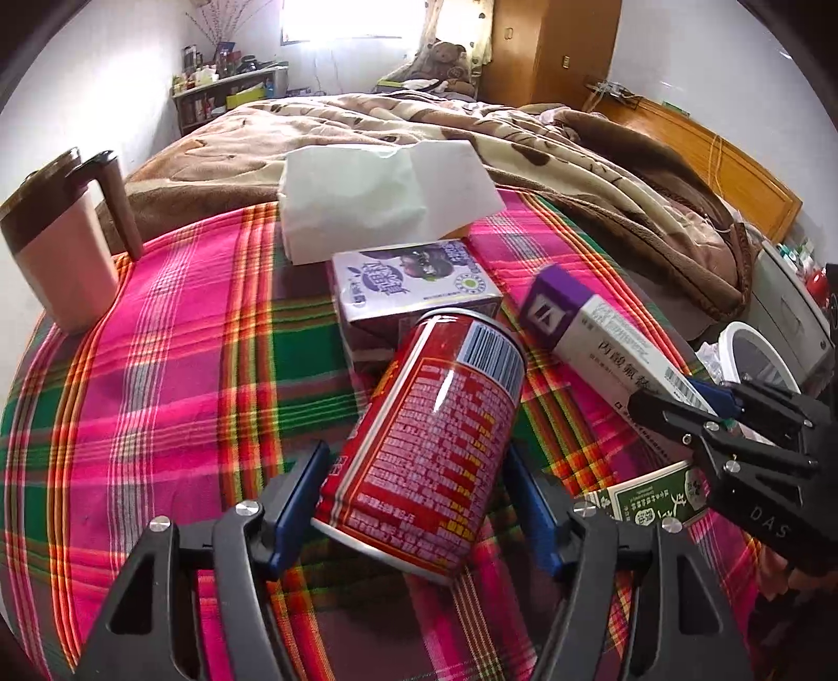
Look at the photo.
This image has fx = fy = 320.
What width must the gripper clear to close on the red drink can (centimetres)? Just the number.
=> 4.5
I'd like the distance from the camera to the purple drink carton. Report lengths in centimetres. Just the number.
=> 13.7
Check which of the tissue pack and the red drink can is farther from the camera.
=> tissue pack
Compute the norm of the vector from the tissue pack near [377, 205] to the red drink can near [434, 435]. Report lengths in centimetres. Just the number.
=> 14.7
